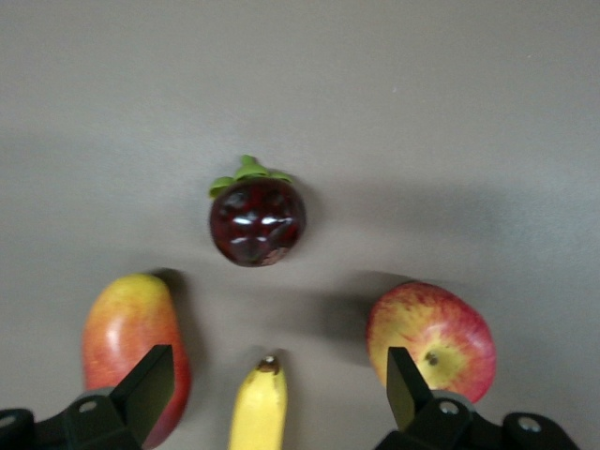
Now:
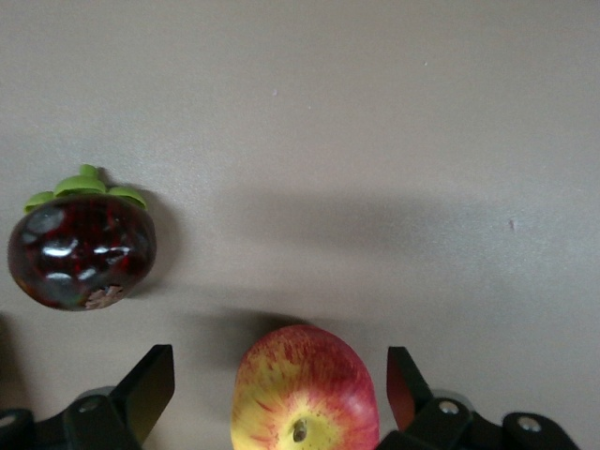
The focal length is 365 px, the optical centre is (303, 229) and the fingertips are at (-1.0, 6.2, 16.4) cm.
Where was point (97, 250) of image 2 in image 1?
[269, 220]
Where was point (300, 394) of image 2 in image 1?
[435, 329]
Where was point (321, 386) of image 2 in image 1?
[450, 324]
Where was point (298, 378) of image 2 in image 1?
[432, 317]
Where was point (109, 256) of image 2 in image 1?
[278, 225]
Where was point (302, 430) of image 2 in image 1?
[435, 358]
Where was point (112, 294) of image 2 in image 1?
[280, 254]
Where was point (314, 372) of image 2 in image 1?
[444, 313]
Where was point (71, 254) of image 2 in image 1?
[254, 223]
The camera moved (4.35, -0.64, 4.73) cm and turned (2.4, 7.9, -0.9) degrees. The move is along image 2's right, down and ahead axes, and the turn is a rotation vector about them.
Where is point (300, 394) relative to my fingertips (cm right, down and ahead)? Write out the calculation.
Same point in image 1: (435, 329)
Lens distortion: small
Without the rotation = (435, 329) rotated by (-2.4, -7.9, 0.9) degrees = (380, 343)
Shift in x = 380 − 300 = 80 px
Pixels from centre = 380 − 303 = 77 px
Depth = (focal length × move right − pixels from centre × move ahead) ÷ shift = (365 × 4.35 − 77 × 4.73) ÷ 80 = (1587.75 − 364.21) ÷ 80 = 1223.54 ÷ 80 = 15.3 cm
Right of the camera = (x − centre x) × depth ÷ focal length = (300 − 303) × 15.3 ÷ 365 = -0.1 cm
Down from the camera = (y − centre y) × depth ÷ focal length = (394 − 229) × 15.3 ÷ 365 = 6.9 cm
Offset = (right, down, depth) − fingertips = (-0.1, 6.9, 15.3) − (-1.0, 6.2, 16.4) = (0.9, 0.7, -1.1) cm
Is that point where the fingertips would close? yes
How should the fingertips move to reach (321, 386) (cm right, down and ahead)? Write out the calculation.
Same point in image 1: (450, 324)
Lens distortion: small
Without the rotation = (450, 324) rotated by (-2.4, -7.9, 0.9) degrees = (394, 338)
Shift in x = 394 − 321 = 73 px
Pixels from centre = 394 − 303 = 91 px
Depth = (focal length × move right − pixels from centre × move ahead) ÷ shift = (365 × 4.35 − 91 × 4.73) ÷ 73 = (1587.75 − 430.43) ÷ 73 = 1157.32 ÷ 73 = 15.9 cm
Right of the camera = (x − centre x) × depth ÷ focal length = (321 − 303) × 15.9 ÷ 365 = 0.8 cm
Down from the camera = (y − centre y) × depth ÷ focal length = (386 − 229) × 15.9 ÷ 365 = 6.8 cm
Offset = (right, down, depth) − fingertips = (0.8, 6.8, 15.9) − (-1.0, 6.2, 16.4) = (1.8, 0.6, -0.5) cm
Is that point where the fingertips would close? yes
